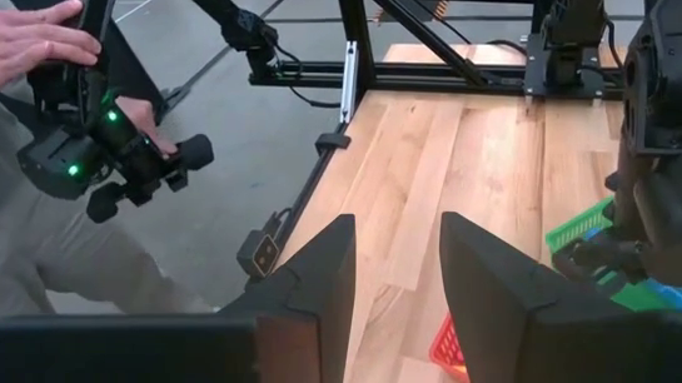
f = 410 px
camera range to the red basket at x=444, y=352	40 centimetres
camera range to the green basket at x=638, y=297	41 centimetres
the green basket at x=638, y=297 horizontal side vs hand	right
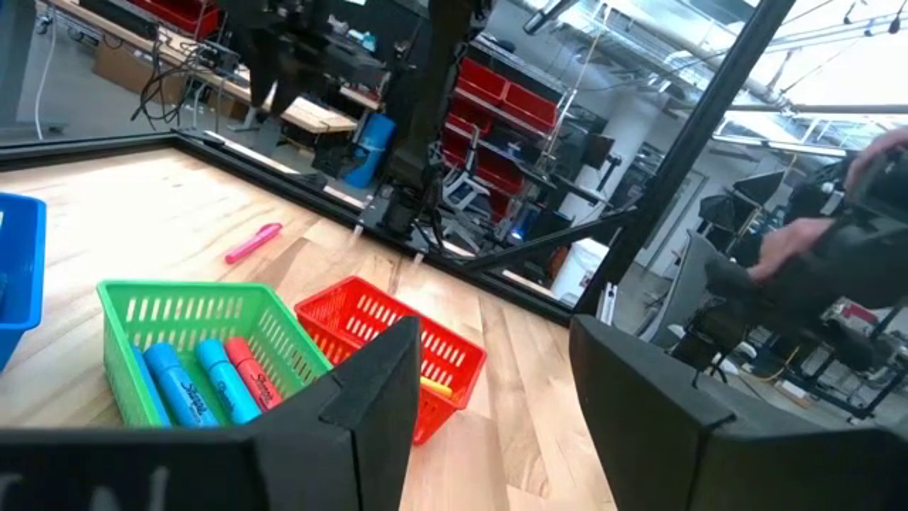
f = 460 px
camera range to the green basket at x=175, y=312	31 centimetres
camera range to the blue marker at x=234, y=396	30 centimetres
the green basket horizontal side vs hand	left
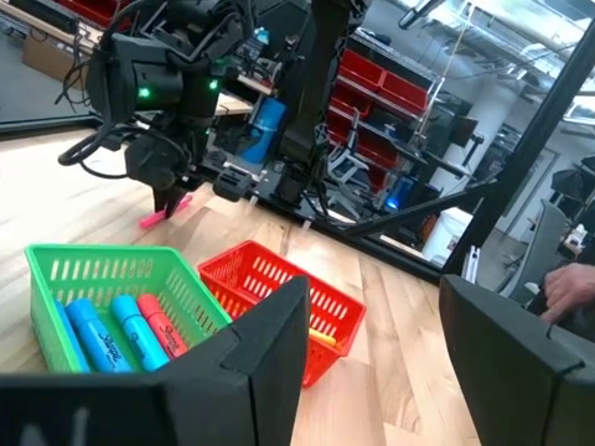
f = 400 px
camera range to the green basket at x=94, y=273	31 centimetres
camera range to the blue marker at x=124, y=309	32 centimetres
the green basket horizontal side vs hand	left
